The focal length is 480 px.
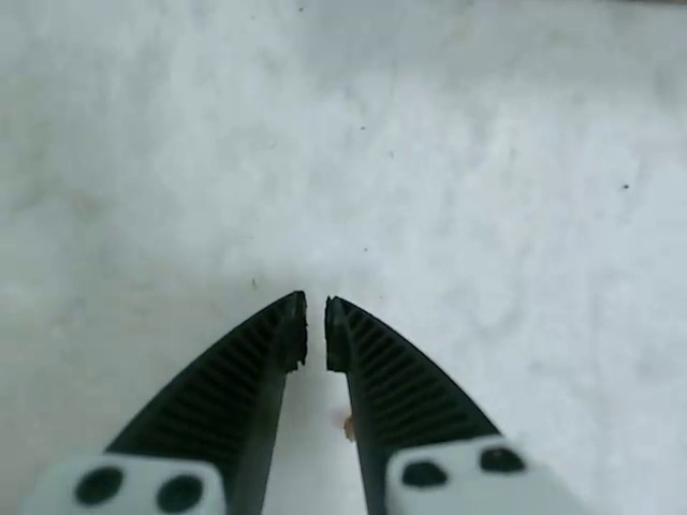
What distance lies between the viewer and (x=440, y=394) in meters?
0.097

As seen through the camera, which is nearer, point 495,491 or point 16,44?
point 495,491

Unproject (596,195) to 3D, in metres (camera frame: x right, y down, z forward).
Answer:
(0.064, -0.017, 0.131)

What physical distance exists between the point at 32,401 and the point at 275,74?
0.111m

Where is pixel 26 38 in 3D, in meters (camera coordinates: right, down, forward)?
(-0.098, -0.065, 0.143)

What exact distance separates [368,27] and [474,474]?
0.119 meters

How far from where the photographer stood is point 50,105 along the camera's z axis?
0.140 m

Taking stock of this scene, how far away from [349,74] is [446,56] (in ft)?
0.091

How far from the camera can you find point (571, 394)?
0.125 metres

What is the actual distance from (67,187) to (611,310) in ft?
0.498

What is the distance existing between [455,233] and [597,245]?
0.037m

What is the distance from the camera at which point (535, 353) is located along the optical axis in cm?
12.6

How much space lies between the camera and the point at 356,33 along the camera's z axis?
0.456ft

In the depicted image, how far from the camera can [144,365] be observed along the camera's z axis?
130mm

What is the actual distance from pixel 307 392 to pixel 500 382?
0.051 meters

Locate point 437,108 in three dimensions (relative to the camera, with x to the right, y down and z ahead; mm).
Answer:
(23, -42, 135)

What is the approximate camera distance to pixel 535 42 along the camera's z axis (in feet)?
0.448

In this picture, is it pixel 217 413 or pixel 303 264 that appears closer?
pixel 217 413

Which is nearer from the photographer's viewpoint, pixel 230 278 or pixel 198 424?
pixel 198 424

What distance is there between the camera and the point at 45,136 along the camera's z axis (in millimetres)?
139

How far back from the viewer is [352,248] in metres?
0.131
